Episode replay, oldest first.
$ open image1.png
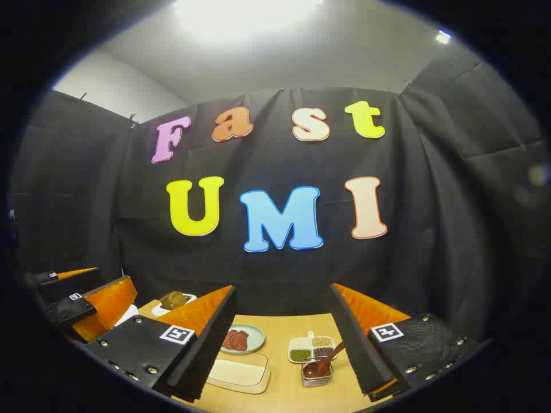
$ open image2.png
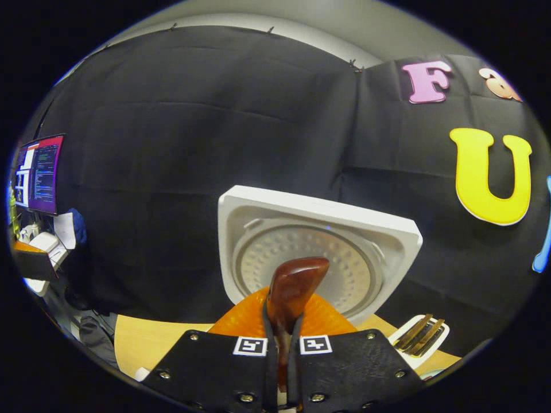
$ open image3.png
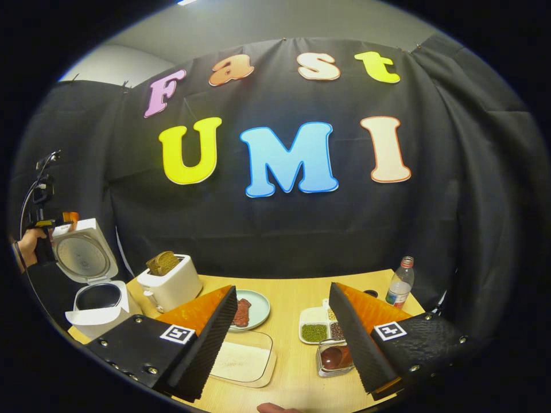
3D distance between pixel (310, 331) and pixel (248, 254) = 16.7 inches
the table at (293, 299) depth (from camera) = 20.2 inches
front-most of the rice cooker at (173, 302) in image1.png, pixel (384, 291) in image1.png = The rice cooker at (173, 302) in image1.png
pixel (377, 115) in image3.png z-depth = 22.8 inches
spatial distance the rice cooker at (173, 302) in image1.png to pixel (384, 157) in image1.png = 45.5 inches
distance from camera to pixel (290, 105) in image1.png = 35.8 inches
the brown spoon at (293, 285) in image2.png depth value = 3.3 inches
